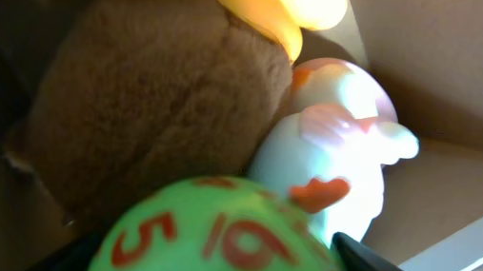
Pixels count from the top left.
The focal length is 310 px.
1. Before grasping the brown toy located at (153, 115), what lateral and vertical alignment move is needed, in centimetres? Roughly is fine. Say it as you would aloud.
left: two centimetres and up: four centimetres
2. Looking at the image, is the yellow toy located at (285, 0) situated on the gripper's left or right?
right
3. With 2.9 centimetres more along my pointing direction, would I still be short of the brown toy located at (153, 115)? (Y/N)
N
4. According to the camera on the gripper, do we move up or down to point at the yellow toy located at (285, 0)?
up
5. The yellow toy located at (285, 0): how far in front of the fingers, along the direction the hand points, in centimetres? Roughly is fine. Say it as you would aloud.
five centimetres
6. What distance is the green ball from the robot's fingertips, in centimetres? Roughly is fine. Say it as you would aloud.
three centimetres
